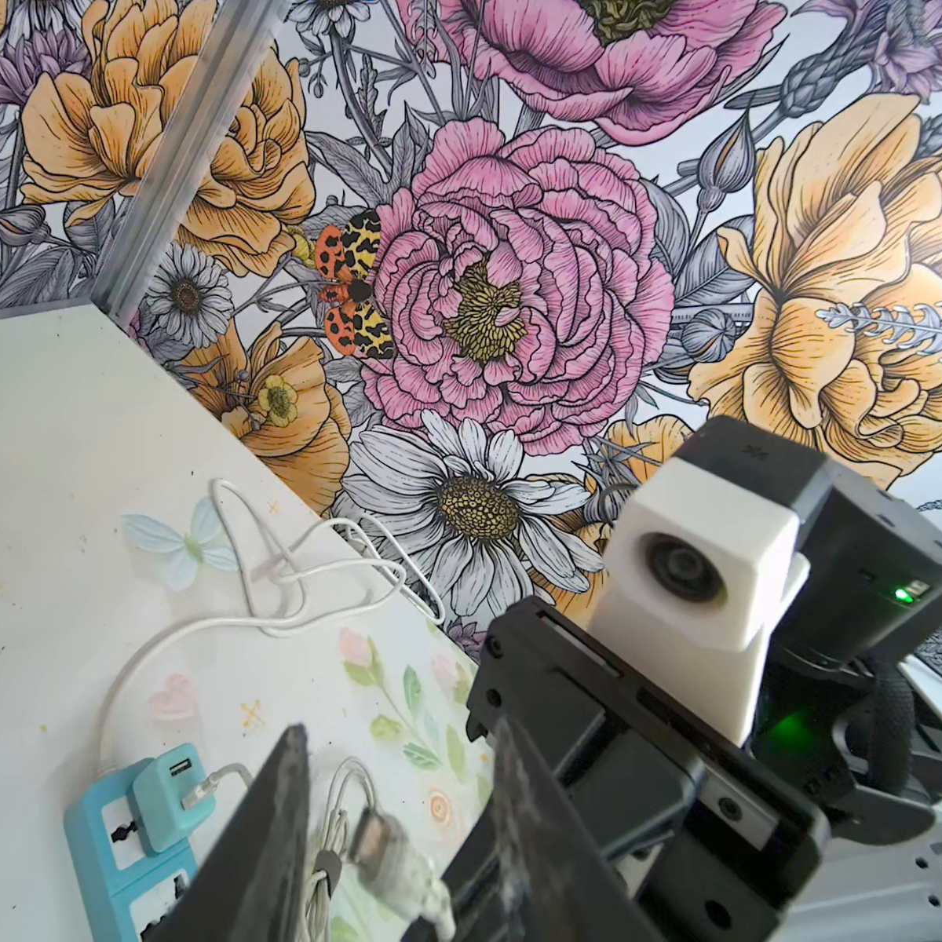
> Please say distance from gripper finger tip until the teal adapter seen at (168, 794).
271 mm
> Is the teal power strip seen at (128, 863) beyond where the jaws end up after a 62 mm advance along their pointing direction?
yes
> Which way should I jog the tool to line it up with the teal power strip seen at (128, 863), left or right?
left
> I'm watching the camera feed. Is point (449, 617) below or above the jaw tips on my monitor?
above
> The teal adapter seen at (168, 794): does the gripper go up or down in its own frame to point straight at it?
down
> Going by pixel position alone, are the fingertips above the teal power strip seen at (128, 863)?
yes
